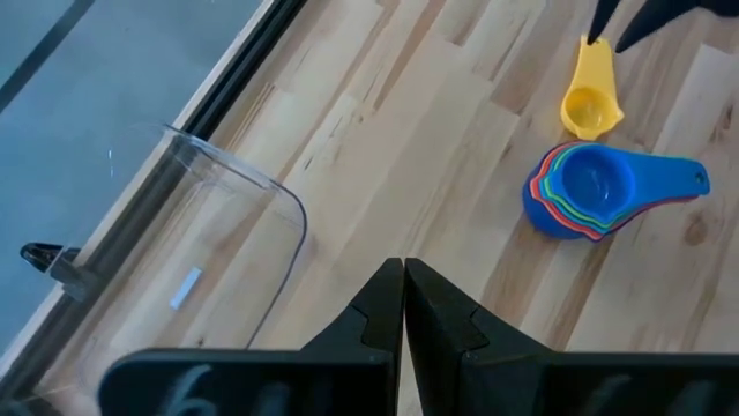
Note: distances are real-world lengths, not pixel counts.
Determine the distance from the point at <42, 130> to the point at <529, 208>.
Answer:
My estimate is 171.3 centimeters.
Distance between the point at <176, 54> and the point at <348, 95> please
Answer:
About 131.8 centimeters.
Where along the depth axis is the point at <359, 112>, counting from the camera?
Answer:
I'd say 39.6 centimeters.
Give me the range from the camera to the point at <348, 95>.
Answer:
Somewhere near 40.1 centimeters.
